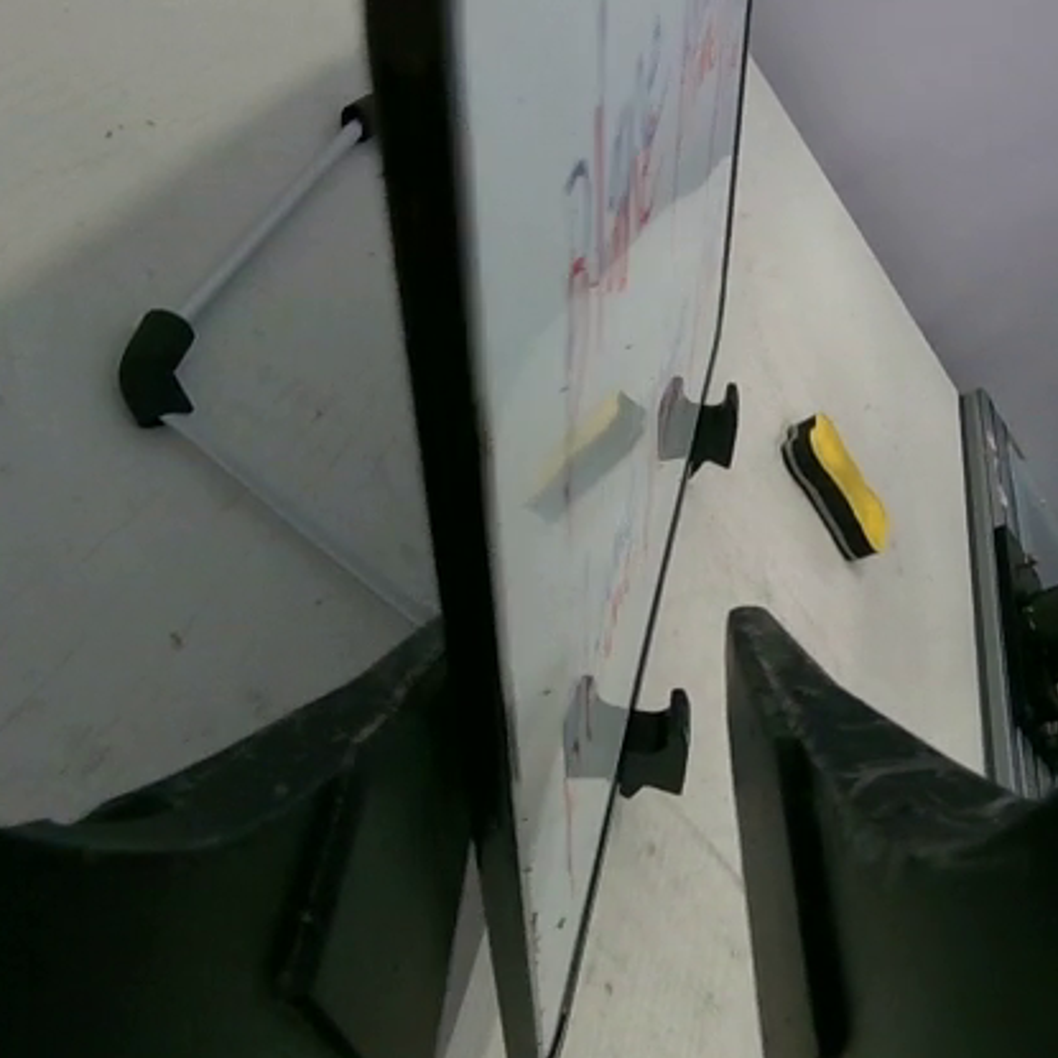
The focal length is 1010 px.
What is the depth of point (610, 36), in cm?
11.1
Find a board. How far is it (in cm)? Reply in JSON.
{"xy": [554, 31], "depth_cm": 8.7}
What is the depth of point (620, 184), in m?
0.133
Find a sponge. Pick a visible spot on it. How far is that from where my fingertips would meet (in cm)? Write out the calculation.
Where the fingertips would meet: pixel (604, 624), depth ≈ 14.9 cm
Sponge: pixel (822, 465), depth ≈ 47.5 cm
Forward = object depth − fingertip depth = 47.5 − 14.9 = 32.6 cm
Right of the fingertips ≈ 9.1 cm
Down from the fingertips ≈ -3.9 cm
Total distance = √(forward² + right² + down²) = √(32.6² + 9.1² + (-3.9)²) = 34.1 cm
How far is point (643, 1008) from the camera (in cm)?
25.7
